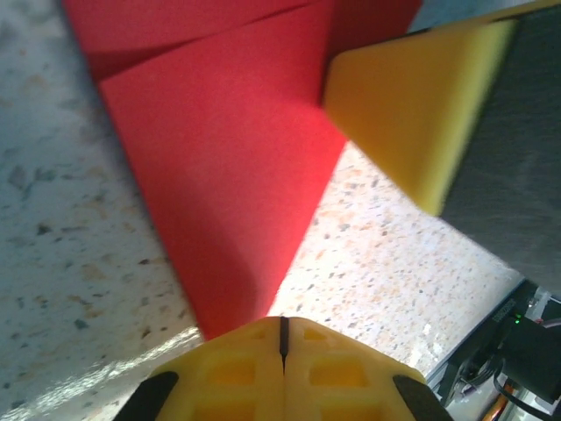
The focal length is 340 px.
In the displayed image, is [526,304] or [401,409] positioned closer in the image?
[401,409]

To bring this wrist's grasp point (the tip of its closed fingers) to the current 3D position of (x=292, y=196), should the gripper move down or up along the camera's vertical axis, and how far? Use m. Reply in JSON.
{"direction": "up", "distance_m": 0.038}

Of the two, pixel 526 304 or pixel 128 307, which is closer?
pixel 128 307

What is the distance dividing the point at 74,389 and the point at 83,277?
2.9 centimetres

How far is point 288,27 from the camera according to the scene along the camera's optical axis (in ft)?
0.237

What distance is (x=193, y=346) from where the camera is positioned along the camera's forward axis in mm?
93

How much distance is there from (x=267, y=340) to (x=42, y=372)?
0.046 m

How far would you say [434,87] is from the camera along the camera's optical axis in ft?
0.198

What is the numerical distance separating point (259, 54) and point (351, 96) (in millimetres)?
23

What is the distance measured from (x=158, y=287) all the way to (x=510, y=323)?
38.3 cm

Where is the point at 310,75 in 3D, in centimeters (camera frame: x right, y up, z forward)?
(0.7, 3.2, 8.1)

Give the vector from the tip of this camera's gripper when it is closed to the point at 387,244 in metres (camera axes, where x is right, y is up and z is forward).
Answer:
(0.043, 0.020, 0.048)

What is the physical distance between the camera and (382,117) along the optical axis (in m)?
0.071

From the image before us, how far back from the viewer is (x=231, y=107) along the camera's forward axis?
71 millimetres

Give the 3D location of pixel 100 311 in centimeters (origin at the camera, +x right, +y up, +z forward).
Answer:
(-3.8, -2.1, 7.1)

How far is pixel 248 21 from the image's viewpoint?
67 mm

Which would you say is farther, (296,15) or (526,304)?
(526,304)

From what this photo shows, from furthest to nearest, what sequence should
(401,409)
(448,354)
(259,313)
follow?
(448,354) > (259,313) > (401,409)

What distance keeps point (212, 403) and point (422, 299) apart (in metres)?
0.165

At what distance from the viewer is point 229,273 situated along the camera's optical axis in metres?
0.089

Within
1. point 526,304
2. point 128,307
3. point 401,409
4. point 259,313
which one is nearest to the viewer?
point 401,409

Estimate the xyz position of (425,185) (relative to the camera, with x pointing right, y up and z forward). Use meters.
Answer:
(0.028, 0.005, 0.066)

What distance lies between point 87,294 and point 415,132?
0.072m

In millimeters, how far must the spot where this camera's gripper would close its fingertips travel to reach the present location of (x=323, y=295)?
35

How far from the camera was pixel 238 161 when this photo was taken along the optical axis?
0.254 feet

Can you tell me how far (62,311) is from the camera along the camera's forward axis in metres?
0.066

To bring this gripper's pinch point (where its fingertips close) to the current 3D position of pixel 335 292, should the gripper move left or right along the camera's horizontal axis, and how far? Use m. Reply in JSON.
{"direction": "right", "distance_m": 0.020}
